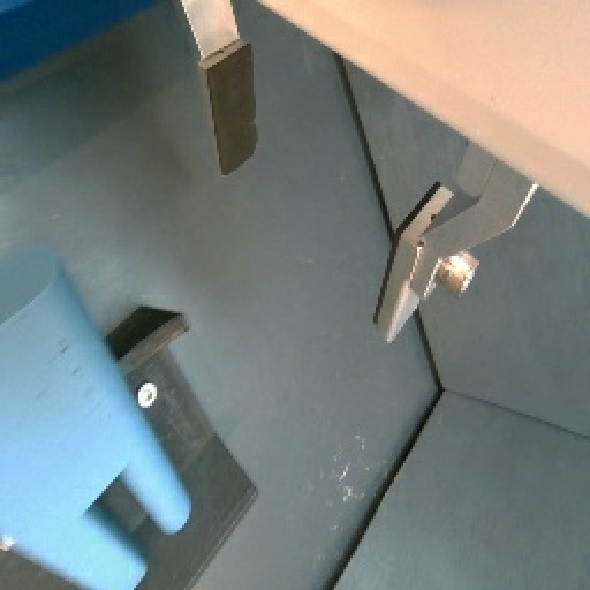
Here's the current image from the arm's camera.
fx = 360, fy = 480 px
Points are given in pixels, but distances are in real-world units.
Point (84, 190) and point (489, 457) sit about 37.9 centimeters from each other.
Between point (489, 457) and point (88, 464), the one closer to the camera is point (88, 464).
For point (93, 556) versus point (572, 445), closer to the camera is point (93, 556).
Point (289, 183) sits 27.3 centimeters from the camera.
Of point (84, 190) and point (309, 462), the lower depth value goes to point (84, 190).
